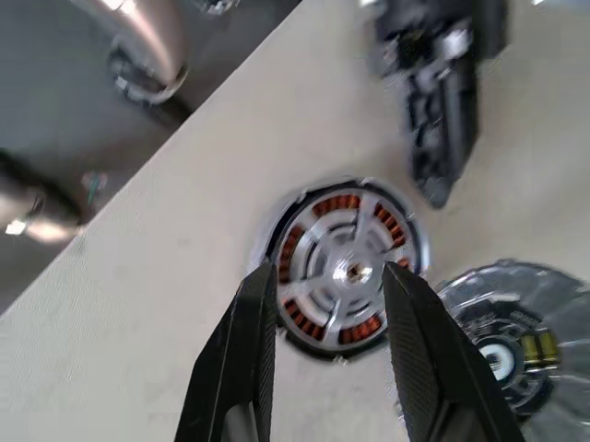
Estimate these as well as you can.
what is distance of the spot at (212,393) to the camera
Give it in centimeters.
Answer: 6.1 cm.
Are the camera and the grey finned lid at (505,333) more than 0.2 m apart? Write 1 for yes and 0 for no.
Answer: 0
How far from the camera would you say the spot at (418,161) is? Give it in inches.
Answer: 8.4 in.
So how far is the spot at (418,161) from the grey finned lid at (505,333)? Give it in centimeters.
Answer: 12.1 cm.
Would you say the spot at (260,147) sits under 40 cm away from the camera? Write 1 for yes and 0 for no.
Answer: 1
